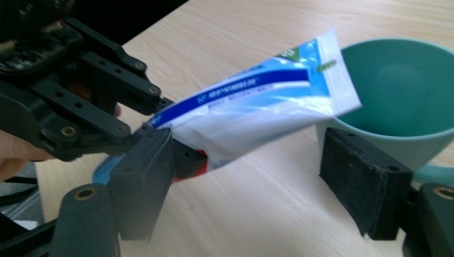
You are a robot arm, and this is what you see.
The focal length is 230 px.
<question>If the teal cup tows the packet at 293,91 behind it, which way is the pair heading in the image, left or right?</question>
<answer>Right.</answer>
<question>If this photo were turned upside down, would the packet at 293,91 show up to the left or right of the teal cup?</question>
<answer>Right.</answer>
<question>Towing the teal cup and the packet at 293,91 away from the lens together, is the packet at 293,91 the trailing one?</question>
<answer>Yes.</answer>
